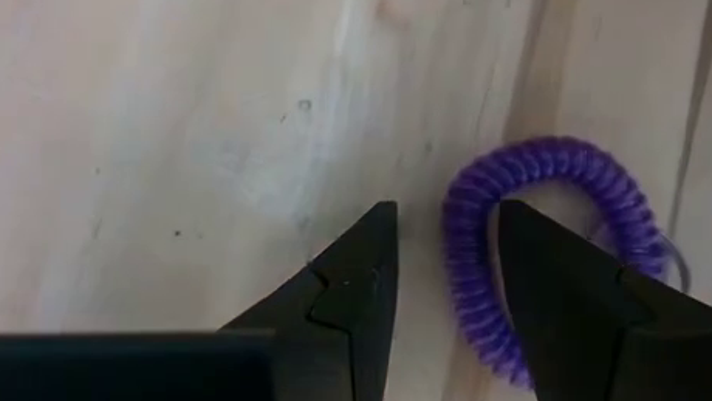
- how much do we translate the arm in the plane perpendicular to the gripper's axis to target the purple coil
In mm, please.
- Right: 17 mm and up: 15 mm.
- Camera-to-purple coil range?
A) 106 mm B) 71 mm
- A) 106 mm
